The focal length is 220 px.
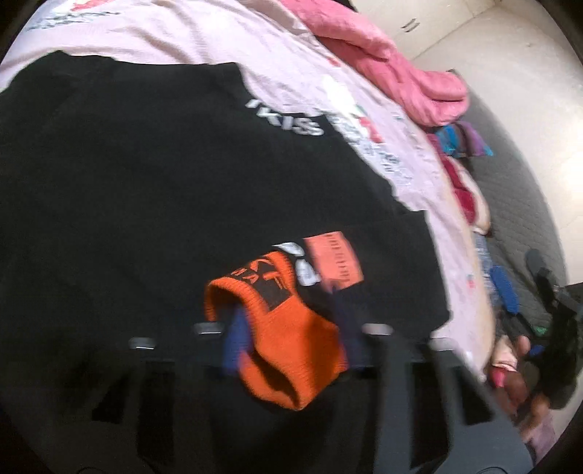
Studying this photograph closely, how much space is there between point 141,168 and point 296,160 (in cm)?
12.7

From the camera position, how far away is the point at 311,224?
169 mm

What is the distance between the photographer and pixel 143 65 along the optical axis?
0.121 meters

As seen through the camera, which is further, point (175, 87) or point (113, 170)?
point (175, 87)

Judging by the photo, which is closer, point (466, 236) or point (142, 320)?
point (142, 320)

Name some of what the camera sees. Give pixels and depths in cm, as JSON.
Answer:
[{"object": "black-and-orange sock", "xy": [288, 328], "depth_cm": 9.5}]

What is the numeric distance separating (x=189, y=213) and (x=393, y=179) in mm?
322

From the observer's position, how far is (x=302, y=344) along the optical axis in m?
0.093

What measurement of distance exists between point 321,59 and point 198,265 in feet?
1.807

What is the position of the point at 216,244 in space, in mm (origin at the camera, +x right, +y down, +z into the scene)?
(-40, 7, 118)

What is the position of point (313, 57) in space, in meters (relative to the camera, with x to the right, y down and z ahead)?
(0.051, -0.389, 0.389)

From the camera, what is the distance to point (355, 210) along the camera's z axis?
21.1 centimetres

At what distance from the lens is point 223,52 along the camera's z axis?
202 mm

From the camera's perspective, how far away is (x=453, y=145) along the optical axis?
0.997 m

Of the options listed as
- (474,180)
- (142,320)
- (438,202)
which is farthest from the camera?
(474,180)

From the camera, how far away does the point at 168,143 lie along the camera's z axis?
4.68 inches

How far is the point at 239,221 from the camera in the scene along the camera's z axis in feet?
0.429

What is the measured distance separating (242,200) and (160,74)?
0.452ft
